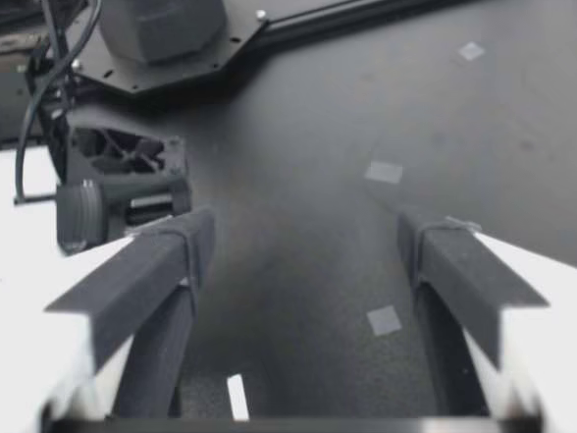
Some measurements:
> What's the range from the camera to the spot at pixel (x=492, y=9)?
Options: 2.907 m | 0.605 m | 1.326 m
0.605 m
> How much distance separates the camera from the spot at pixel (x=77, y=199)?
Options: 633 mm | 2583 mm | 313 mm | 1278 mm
313 mm
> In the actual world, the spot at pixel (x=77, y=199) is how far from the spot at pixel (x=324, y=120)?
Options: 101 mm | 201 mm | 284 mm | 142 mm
284 mm
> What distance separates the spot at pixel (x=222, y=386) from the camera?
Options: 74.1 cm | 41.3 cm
41.3 cm
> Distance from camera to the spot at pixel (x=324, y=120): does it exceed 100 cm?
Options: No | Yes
No
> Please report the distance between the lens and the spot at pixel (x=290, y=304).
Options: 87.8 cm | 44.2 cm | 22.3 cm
44.2 cm
